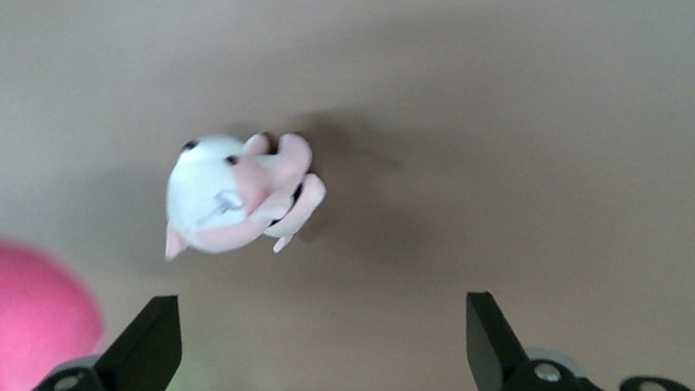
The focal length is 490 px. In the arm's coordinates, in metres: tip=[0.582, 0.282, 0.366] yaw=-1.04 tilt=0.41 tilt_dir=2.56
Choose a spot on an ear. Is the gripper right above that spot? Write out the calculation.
Ear: at (174, 242)
Going straight down, the gripper lands at: (474, 83)
Gap right in the image ≈ -0.279 m
Gap up in the image ≈ -0.157 m
Image right, in the arm's axes = (cos(yaw), sin(yaw)) = (cos(-1.04), sin(-1.04)) = (0.506, -0.862)
Image up, in the arm's axes = (-sin(yaw), cos(yaw)) = (0.862, 0.506)
Move = gap right * image right + gap up * image up = -0.279 * (0.506, -0.862) + (-0.157) * (0.862, 0.506) = (-0.277, 0.161) m
Goal = tip + move = (0.582, 0.282) + (-0.277, 0.161) = (0.305, 0.443) m
Distance to move = sqrt((-0.277)^2 + 0.161^2) = 0.320 m
Lined up (within 0.02 m)? 0.320 >= 0.02, so no
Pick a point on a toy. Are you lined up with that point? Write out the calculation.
Toy: at (236, 192)
Going straight down, the gripper lands at: (474, 83)
Gap right in the image ≈ -0.195 m
Gap up in the image ≈ -0.086 m
Image right, in the arm's axes = (cos(yaw), sin(yaw)) = (cos(-1.04), sin(-1.04)) = (0.506, -0.862)
Image up, in the arm's axes = (-sin(yaw), cos(yaw)) = (0.862, 0.506)
Move = gap right * image right + gap up * image up = -0.195 * (0.506, -0.862) + (-0.086) * (0.862, 0.506) = (-0.173, 0.125) m
Goal = tip + move = (0.582, 0.282) + (-0.173, 0.125) = (0.409, 0.407) m
Distance to move = sqrt((-0.173)^2 + 0.125^2) = 0.213 m
Lined up (within 0.02 m)? 0.213 >= 0.02, so no
